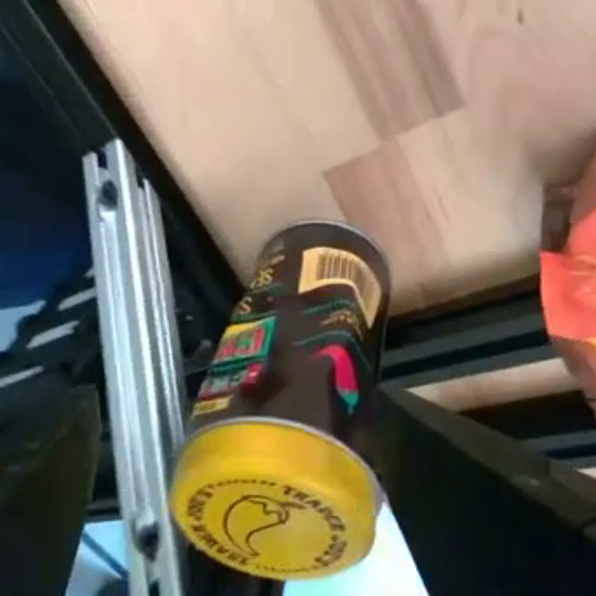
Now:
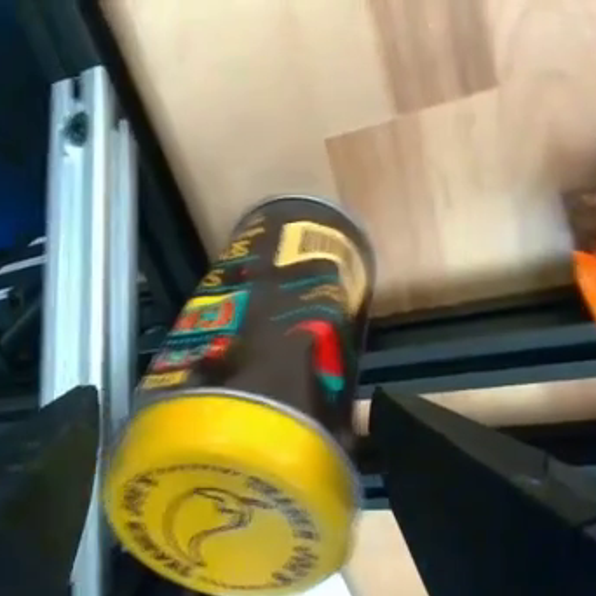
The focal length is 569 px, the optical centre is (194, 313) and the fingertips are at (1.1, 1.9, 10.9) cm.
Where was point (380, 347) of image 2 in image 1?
[399, 344]
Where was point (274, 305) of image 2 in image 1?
[298, 331]
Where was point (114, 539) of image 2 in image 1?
[186, 540]
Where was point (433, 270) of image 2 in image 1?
[440, 268]
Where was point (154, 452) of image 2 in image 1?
[208, 470]
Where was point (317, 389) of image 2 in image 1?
[337, 408]
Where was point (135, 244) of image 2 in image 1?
[170, 283]
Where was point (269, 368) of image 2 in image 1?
[296, 393]
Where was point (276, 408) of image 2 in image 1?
[303, 430]
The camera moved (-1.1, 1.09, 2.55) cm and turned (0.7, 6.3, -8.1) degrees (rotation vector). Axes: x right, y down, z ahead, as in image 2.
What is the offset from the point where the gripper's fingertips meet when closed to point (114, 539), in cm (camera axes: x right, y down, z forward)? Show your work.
Same point in image 1: (186, 540)
Lens distortion: small
Corrected for the turn = (186, 540) rotated by (-0.7, -6.3, 8.1) degrees = (90, 543)
Disparity in x = 90 − 114 = -24 px
Pixels from centre = 90 − 194 = -104 px
Depth = (focal length × move right − pixels from centre × move ahead) ÷ disparity = (569 × (-1.1) − (-104) × 2.55) ÷ (-24) = (-625.9 − (-265.2)) ÷ (-24) = -360.7 ÷ (-24) = 15.0 cm
Right of the camera = (x − centre x) × depth ÷ focal length = (114 − 194) × 15.0 ÷ 569 = -2.1 cm
Down from the camera = (y − centre y) × depth ÷ focal length = (539 − 313) × 15.0 ÷ 569 = 6.0 cm
Offset = (right, down, depth) − fingertips = (-2.1, 6.0, 15.0) − (1.1, 1.9, 10.9) = (-3.2, 4.1, 4.1) cm
Would the fingertips close on that exact spot? no
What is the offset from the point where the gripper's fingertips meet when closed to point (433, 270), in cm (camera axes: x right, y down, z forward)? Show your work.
Same point in image 1: (440, 268)
Lens distortion: small
Corrected for the turn = (440, 268) rotated by (-0.7, -6.3, 8.1) degrees = (372, 306)
Disparity in x = 372 − 433 = -61 px
Pixels from centre = 372 − 194 = 178 px
Depth = (focal length × move right − pixels from centre × move ahead) ÷ disparity = (569 × (-1.1) − 178 × 2.55) ÷ (-61) = (-625.9 − 453.9) ÷ (-61) = -1079.8 ÷ (-61) = 17.7 cm
Right of the camera = (x − centre x) × depth ÷ focal length = (433 − 194) × 17.7 ÷ 569 = 7.4 cm
Down from the camera = (y − centre y) × depth ÷ focal length = (270 − 313) × 17.7 ÷ 569 = -1.3 cm
Offset = (right, down, depth) − fingertips = (7.4, -1.3, 17.7) − (1.1, 1.9, 10.9) = (6.3, -3.2, 6.8) cm
Would the fingertips close on that exact spot? no
